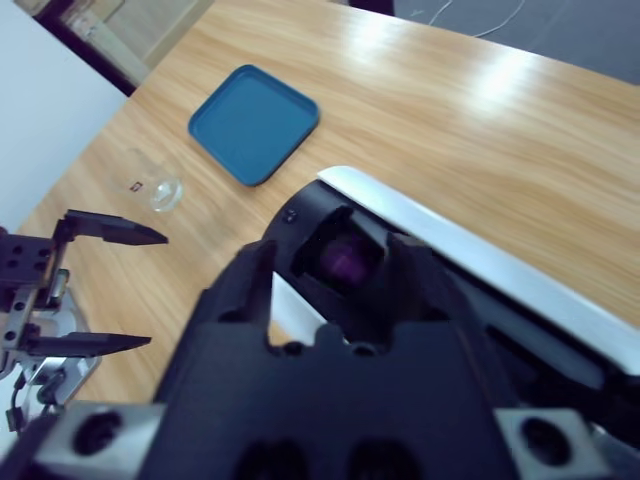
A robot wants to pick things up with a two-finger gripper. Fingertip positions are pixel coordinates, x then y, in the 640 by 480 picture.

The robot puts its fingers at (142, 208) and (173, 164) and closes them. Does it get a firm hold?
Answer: No

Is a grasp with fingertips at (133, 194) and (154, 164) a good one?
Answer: No

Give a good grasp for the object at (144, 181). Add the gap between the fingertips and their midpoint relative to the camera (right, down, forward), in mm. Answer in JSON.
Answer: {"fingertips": [[128, 203], [159, 156]], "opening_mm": 90, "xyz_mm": [-295, -120, 475]}

